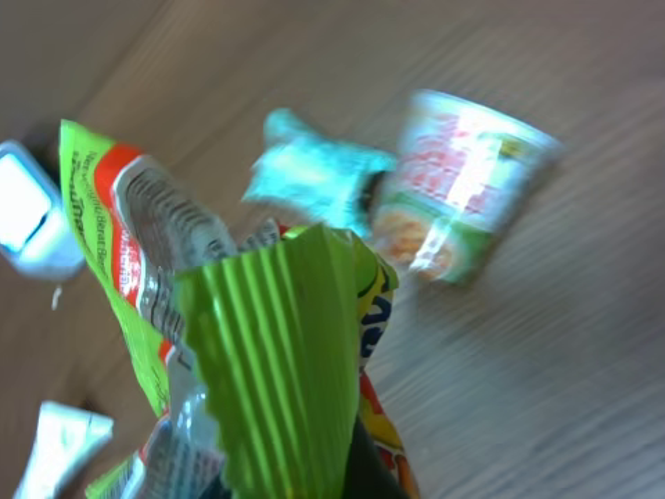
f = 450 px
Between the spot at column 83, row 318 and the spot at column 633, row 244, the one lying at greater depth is the spot at column 83, row 318.
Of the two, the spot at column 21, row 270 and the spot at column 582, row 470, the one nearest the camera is the spot at column 582, row 470.
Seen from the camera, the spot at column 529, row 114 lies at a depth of 336 mm.
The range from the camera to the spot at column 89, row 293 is 506 mm.
